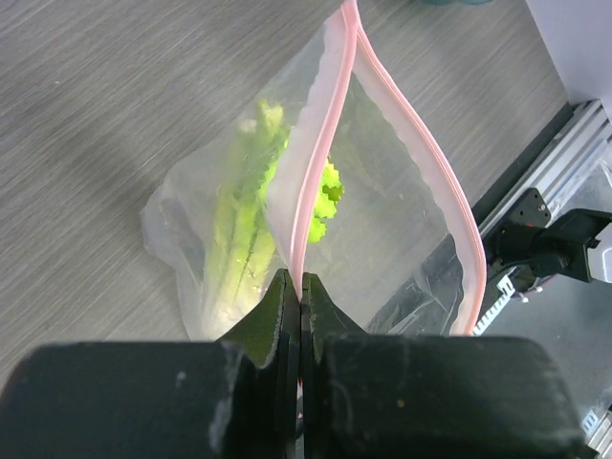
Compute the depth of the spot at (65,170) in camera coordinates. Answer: 36.1 cm
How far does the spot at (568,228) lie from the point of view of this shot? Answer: 47.0 cm
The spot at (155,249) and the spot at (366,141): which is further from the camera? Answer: the spot at (366,141)
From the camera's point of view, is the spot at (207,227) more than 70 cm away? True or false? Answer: false
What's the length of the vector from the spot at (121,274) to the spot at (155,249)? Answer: 4.2 cm
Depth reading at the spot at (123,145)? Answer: 37.8 cm
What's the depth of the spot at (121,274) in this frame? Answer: 38.8 cm
